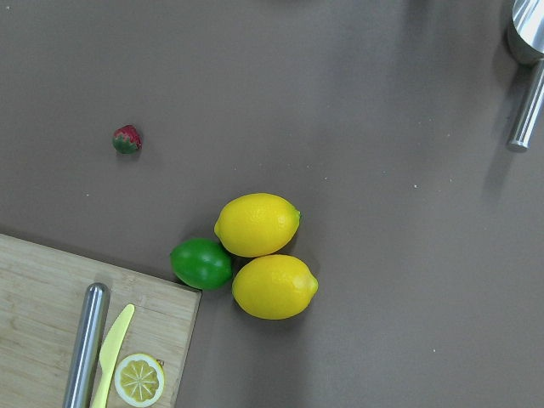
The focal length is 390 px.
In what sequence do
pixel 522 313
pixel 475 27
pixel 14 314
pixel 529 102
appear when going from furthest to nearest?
pixel 14 314 > pixel 475 27 > pixel 522 313 > pixel 529 102

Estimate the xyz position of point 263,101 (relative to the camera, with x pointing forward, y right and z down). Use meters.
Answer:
(0.463, -0.012, -0.119)

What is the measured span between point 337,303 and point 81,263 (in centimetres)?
30.5

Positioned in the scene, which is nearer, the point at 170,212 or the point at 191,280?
the point at 191,280

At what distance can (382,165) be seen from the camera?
0.437m

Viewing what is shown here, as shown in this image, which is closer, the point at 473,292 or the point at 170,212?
the point at 473,292

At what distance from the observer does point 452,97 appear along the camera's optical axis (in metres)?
0.430

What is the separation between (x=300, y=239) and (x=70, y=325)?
29.0cm

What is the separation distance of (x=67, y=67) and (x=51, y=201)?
0.175 meters

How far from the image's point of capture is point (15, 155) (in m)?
0.510

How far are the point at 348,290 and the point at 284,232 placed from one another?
0.337 feet

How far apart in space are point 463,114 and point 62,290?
19.76 inches

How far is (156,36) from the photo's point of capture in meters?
0.491

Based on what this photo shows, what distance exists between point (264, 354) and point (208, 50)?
0.364 m

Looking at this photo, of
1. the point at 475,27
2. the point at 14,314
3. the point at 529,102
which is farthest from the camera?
the point at 14,314

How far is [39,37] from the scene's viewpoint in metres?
0.517

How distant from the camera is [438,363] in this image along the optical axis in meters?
0.413

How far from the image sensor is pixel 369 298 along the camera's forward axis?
0.429 m

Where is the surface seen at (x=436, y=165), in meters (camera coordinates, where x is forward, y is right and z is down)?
(0.428, 0.178, -0.041)

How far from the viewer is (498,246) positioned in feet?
1.352

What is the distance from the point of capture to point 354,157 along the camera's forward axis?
1.451ft

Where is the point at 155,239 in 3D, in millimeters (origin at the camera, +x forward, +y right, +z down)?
(472, -141, 44)

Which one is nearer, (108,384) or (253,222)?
(253,222)
